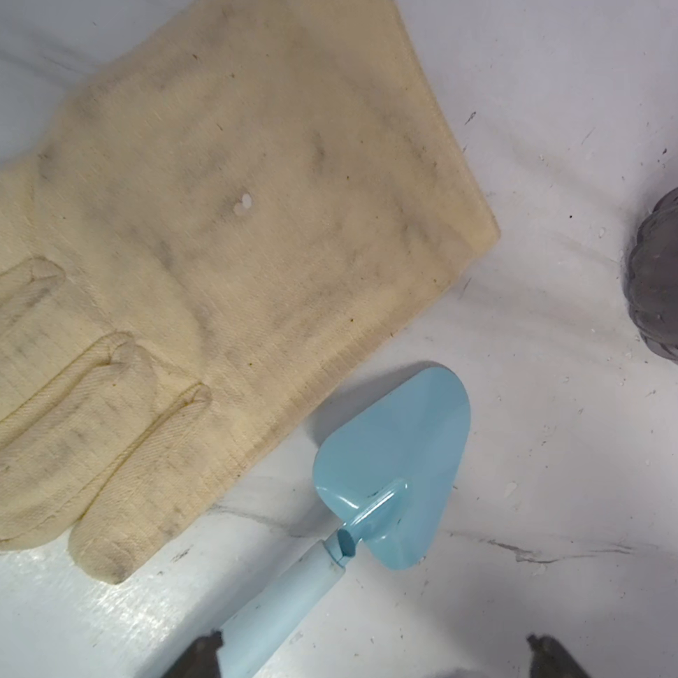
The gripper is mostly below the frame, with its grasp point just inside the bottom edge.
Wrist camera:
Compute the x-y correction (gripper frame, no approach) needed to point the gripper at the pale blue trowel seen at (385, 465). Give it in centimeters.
right by 0.2 cm, down by 2.8 cm
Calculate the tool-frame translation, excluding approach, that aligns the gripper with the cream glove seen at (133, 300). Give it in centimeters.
left by 9.1 cm, up by 4.0 cm
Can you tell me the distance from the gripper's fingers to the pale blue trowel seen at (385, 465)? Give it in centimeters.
approximately 11.0 cm
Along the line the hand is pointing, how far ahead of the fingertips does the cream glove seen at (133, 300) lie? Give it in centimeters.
approximately 10.7 cm
